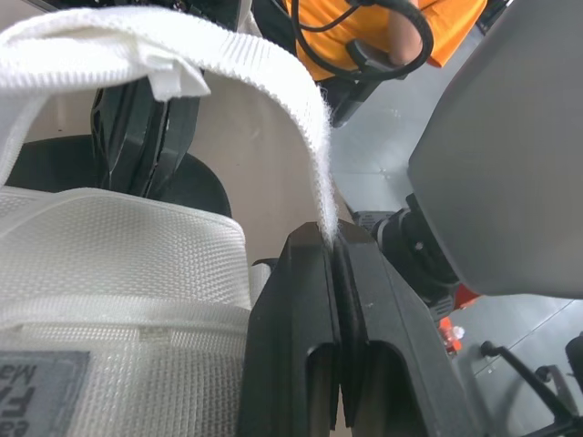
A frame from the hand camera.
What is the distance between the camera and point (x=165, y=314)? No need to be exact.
3 inches
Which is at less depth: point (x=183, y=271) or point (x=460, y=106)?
Point (x=183, y=271)
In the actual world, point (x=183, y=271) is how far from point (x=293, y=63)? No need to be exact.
3 inches
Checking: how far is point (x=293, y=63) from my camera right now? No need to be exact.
3 inches
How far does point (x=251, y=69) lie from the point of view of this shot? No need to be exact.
3 inches
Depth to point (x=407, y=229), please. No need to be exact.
13 inches
